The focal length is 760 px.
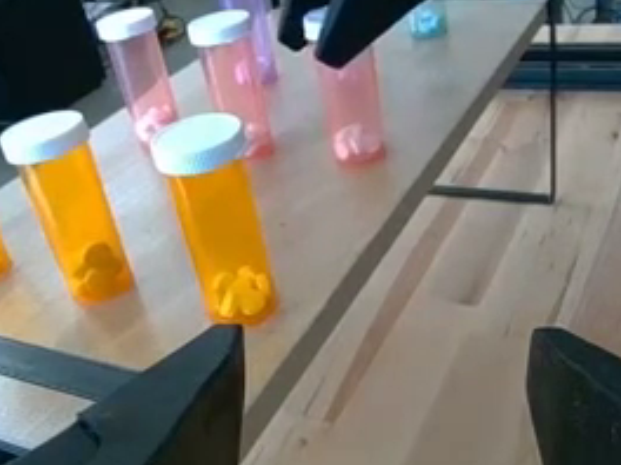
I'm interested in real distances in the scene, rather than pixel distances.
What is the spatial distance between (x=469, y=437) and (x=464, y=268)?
5.76 inches

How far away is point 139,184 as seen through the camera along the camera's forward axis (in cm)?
34.4

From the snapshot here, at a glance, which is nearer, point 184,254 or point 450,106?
point 184,254

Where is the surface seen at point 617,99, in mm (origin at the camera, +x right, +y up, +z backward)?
(275, 119, -672)

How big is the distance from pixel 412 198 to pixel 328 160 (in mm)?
47

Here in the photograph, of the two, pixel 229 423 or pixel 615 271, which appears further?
pixel 615 271

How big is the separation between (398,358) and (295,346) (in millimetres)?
217

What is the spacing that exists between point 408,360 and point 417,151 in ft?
0.505

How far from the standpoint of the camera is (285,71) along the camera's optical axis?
0.436 metres

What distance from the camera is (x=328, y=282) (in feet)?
0.834

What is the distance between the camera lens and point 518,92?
0.726m

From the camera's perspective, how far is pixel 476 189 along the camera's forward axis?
581mm

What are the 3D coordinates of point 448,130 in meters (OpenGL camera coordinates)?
(0.061, 0.045, -0.338)

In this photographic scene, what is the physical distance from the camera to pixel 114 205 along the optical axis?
329 millimetres

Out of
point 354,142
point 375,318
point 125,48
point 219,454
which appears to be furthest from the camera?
point 375,318

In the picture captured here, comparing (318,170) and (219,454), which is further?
(318,170)

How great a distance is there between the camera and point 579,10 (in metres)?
2.506

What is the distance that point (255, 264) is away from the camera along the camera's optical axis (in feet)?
0.767

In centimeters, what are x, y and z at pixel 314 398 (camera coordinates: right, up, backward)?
(0.2, -9.2, -42.4)

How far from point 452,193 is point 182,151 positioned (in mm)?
398

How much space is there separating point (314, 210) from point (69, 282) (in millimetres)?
94

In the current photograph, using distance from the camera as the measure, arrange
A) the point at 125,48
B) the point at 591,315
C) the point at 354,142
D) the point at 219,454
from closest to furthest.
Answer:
1. the point at 219,454
2. the point at 354,142
3. the point at 125,48
4. the point at 591,315

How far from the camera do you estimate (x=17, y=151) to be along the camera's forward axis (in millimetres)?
232
